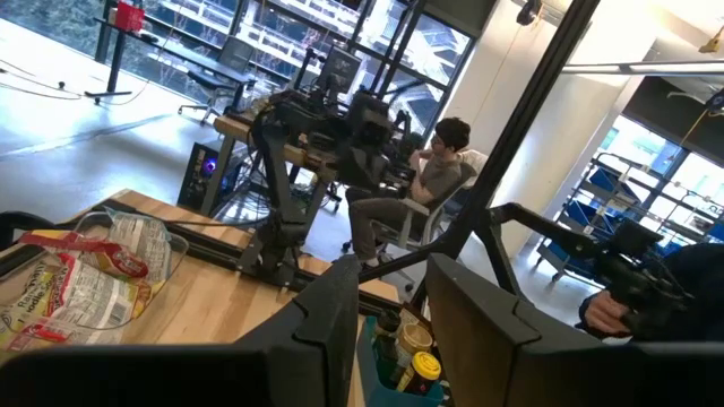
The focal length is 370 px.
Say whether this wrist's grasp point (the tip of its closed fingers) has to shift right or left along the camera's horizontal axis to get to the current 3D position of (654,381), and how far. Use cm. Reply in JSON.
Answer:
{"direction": "right", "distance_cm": 1.9}

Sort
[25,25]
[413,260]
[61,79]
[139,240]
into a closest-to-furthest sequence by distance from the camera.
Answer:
1. [139,240]
2. [413,260]
3. [61,79]
4. [25,25]

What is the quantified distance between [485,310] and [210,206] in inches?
88.45

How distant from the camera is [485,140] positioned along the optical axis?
4331 mm

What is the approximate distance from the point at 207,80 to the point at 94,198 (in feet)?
8.634

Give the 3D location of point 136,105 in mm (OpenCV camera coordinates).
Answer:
(-2675, -1193, 4262)

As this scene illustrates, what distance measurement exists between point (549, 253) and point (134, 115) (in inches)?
201.71

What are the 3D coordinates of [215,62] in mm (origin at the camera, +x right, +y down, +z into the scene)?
(-1767, -1718, 4326)

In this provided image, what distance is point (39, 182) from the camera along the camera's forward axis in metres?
2.233

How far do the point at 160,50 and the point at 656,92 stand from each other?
571.2cm

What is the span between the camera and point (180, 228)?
0.848 metres

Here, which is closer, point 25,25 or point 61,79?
point 61,79

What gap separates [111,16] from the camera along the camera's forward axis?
378.0 cm

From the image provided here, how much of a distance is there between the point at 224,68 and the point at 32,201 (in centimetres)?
278.4

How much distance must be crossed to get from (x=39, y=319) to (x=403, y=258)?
61.5 cm

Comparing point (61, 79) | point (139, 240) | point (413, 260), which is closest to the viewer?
point (139, 240)

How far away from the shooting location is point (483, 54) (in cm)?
418.0

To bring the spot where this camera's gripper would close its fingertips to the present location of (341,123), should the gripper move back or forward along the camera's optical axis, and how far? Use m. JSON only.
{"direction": "forward", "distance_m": 0.536}

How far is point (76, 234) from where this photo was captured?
50.0 centimetres

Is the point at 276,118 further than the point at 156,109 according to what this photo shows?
No

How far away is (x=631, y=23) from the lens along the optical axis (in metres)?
3.396

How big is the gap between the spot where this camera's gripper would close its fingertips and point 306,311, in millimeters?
46

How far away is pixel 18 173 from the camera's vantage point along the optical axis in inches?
87.54

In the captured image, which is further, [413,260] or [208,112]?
[208,112]

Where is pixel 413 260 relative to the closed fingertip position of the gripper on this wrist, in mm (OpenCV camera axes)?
(99, 100, 708)

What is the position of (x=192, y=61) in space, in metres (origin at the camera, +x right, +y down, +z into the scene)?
(-1.953, -1.662, 4.146)

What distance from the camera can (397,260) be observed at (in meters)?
0.822
